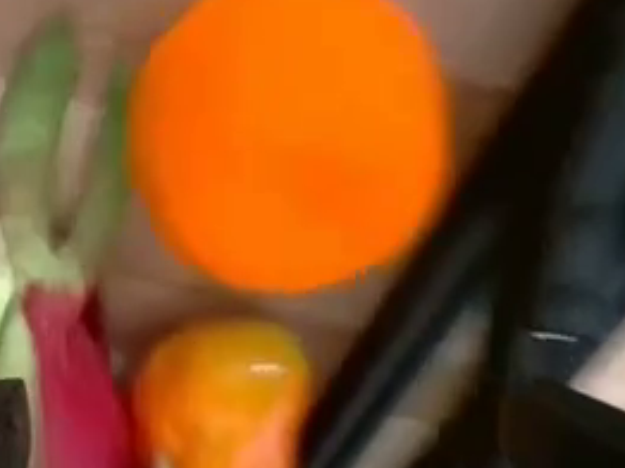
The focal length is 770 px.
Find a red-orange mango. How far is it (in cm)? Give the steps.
Location: (213, 450)
Edges: (141, 452), (296, 454)
Span in pixels = √((296 − 141)² + (454 − 452)²) = 155 px
True span ≈ 5.2 cm
Depth = focal length × true span ÷ span in pixels = 770 × 5.2 ÷ 155 = 25.8 cm
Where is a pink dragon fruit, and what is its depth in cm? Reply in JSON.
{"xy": [75, 433], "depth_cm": 21.5}
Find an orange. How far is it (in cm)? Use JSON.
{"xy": [289, 127], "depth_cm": 17.4}
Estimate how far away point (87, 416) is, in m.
0.219
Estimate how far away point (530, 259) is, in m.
0.225
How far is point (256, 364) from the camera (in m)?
0.247
